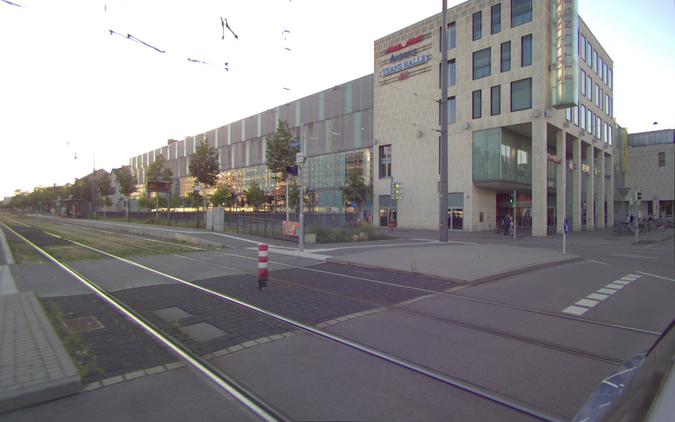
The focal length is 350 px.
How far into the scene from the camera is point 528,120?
1166 inches

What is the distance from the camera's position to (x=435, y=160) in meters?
34.8

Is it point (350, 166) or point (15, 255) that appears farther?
point (350, 166)

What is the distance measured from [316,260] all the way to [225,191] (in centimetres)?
5272

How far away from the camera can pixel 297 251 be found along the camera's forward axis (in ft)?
38.6

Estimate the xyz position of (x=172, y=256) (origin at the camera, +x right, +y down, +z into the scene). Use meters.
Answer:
(-5.03, 1.49, 10.93)

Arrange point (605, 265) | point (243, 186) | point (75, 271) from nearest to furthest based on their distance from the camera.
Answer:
point (75, 271), point (605, 265), point (243, 186)

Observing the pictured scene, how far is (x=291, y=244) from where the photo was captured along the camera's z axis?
14828mm

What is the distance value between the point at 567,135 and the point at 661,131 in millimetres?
53693

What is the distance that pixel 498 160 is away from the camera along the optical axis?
3070cm

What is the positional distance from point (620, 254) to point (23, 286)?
716 inches

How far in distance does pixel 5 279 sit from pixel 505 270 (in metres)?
10.7

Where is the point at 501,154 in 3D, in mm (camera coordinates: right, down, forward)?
(14727, -4420, 30516)

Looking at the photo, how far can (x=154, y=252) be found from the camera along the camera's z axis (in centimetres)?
1218

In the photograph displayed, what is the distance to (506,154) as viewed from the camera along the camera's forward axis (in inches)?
1217

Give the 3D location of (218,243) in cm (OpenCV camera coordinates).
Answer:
(-477, 147, 1452)

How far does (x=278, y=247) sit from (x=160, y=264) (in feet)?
15.7

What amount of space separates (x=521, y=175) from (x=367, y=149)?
54.4ft

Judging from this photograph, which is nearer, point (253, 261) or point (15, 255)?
point (253, 261)

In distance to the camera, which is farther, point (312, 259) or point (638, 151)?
point (638, 151)

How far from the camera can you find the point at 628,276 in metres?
8.10

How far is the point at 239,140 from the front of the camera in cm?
6189

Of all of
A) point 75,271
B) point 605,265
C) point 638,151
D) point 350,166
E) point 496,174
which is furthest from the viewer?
point 638,151
